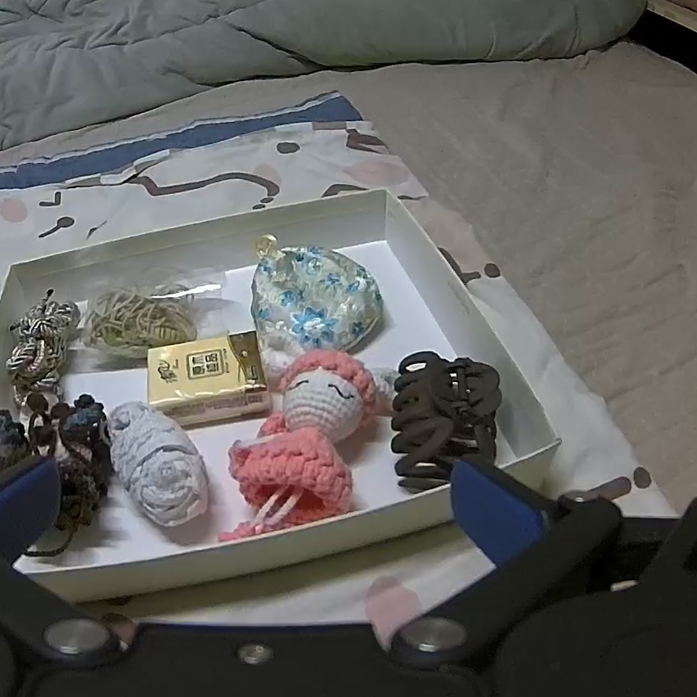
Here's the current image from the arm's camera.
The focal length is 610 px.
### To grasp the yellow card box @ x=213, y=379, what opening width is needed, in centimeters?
7.3 centimeters

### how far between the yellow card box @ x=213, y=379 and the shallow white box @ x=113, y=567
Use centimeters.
14.1 centimeters

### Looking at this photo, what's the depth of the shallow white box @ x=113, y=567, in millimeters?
264 millimeters

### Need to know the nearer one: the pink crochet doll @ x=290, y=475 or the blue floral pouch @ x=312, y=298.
The pink crochet doll

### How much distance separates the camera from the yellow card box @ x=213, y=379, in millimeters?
375 millimeters

